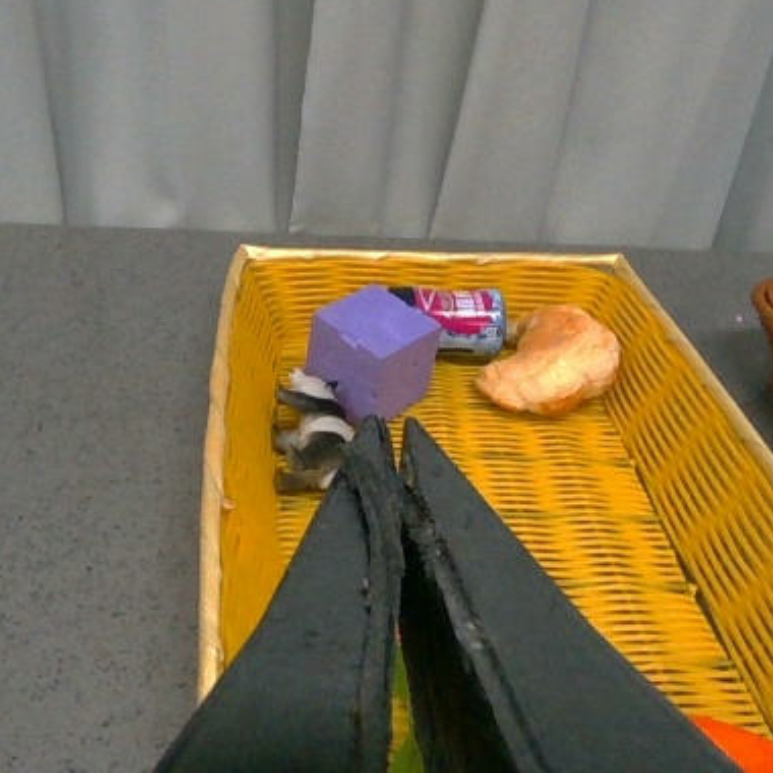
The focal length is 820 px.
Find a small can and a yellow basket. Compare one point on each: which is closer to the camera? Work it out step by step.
Small can: at (470, 314), depth ≈ 53.6 cm
Yellow basket: at (651, 499), depth ≈ 46.5 cm
Depths: 46.5 < 53.6
Answer: yellow basket
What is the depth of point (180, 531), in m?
0.435
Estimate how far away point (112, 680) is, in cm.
36.3
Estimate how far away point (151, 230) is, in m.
0.705
